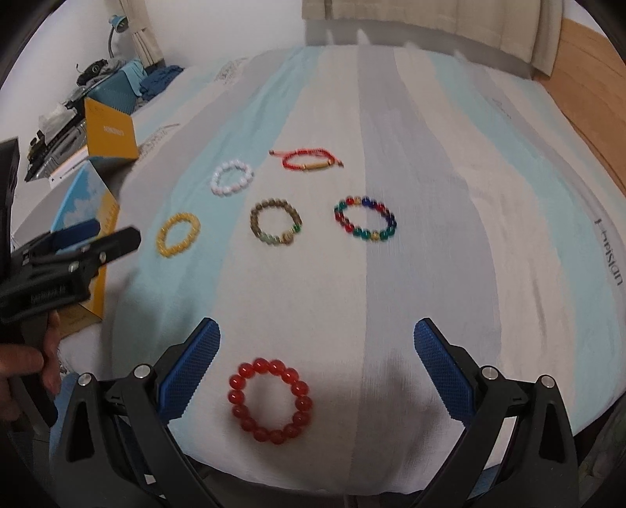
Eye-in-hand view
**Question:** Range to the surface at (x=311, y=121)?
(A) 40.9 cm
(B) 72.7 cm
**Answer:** (A) 40.9 cm

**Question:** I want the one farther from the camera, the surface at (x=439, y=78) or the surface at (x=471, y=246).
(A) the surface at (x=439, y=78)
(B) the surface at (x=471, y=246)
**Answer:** (A) the surface at (x=439, y=78)

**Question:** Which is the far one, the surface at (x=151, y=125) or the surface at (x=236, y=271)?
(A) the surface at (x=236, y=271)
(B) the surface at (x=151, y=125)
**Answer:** (B) the surface at (x=151, y=125)

